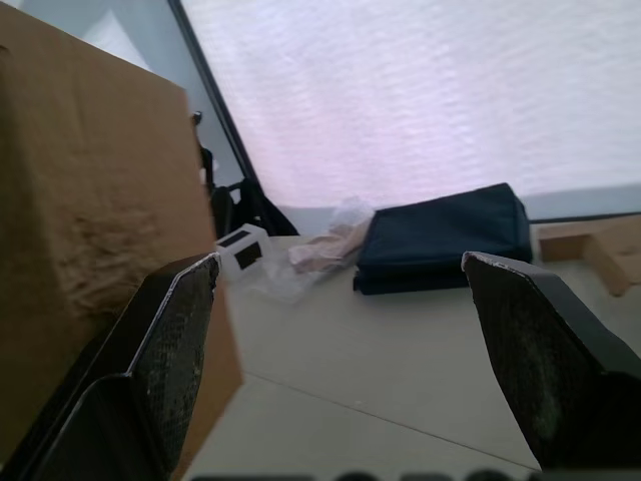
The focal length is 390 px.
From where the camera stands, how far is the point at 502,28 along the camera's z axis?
23.66 inches

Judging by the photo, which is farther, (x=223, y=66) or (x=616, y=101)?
(x=223, y=66)

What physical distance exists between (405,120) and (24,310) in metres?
0.775

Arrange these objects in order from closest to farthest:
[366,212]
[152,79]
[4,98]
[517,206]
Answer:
1. [4,98]
2. [152,79]
3. [517,206]
4. [366,212]

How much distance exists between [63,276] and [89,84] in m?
0.043

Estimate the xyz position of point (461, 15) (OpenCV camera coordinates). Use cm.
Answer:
(23.2, -36.2, 62.6)

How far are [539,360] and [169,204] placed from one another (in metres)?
0.093

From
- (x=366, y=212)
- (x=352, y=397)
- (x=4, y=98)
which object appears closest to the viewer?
(x=4, y=98)

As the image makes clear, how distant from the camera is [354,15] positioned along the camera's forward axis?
28.77 inches

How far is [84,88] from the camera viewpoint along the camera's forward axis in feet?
0.269

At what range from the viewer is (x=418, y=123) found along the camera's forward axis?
29.93 inches

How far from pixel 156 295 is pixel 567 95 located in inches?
27.93

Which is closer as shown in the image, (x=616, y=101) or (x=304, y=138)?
(x=616, y=101)

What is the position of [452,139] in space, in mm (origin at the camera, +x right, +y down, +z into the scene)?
(252, -186, 736)

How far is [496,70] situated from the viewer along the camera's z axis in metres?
0.636

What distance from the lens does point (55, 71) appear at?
0.076 metres

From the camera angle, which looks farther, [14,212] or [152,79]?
[152,79]

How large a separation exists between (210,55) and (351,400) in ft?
2.782

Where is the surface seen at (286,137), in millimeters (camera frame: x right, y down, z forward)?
(-76, -234, 913)

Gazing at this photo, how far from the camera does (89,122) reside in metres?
0.082

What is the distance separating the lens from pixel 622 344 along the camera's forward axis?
61mm

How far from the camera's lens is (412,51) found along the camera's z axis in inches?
27.77

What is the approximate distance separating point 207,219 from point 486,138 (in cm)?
69.0
